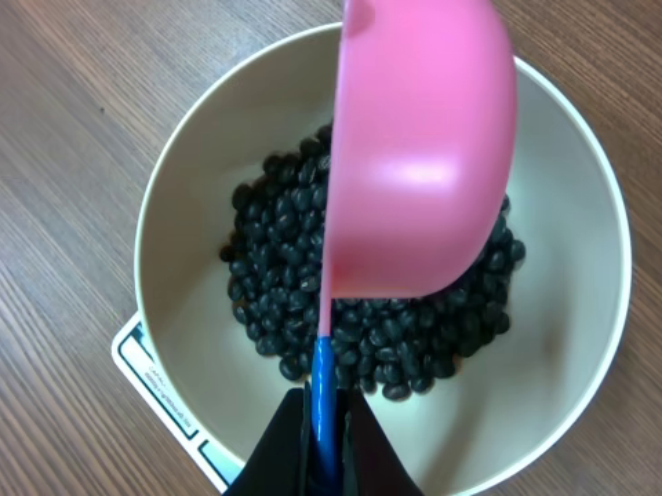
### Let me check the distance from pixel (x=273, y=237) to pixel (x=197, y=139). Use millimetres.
Looks like 53 millimetres.

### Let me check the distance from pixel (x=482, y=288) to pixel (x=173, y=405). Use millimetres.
Looks like 175 millimetres.

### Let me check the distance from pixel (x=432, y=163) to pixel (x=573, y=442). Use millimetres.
Looks like 211 millimetres.

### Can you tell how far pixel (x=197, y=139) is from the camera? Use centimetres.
Approximately 17.3 centimetres.

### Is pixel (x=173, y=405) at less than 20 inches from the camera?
yep

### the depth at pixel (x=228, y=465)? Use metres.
The depth is 0.237 metres.

